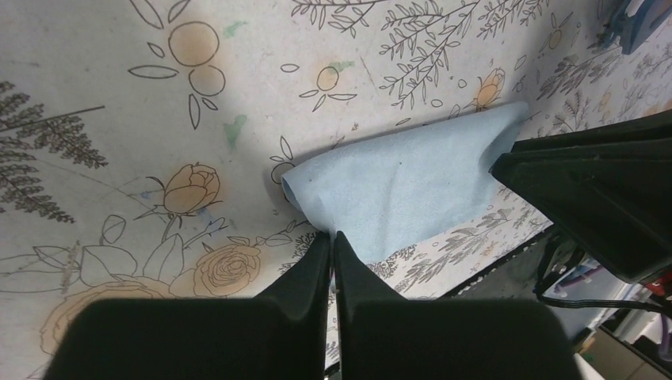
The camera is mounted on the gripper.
Prompt: Looking at this photo, is the spot at (541, 201) or the spot at (66, 233) farther from where the picture was taken?
Response: the spot at (541, 201)

Prompt: Next: the spot at (72, 40) or the spot at (335, 57), which is closer to the camera?
Response: the spot at (72, 40)

Prompt: What is the depth value of the spot at (384, 178)?
Response: approximately 14.9 centimeters

Prompt: Depth to the spot at (121, 161), please.
Response: approximately 9.4 centimeters

Prompt: What's the camera's distance to the spot at (476, 117)?
Response: approximately 16.4 centimeters

Prompt: How far is the spot at (72, 40) away from the spot at (66, 233)?
Response: approximately 5.2 centimeters

Prompt: How long would a straight line from the spot at (541, 201) to the spot at (384, 178) be?
Response: approximately 8.8 centimeters

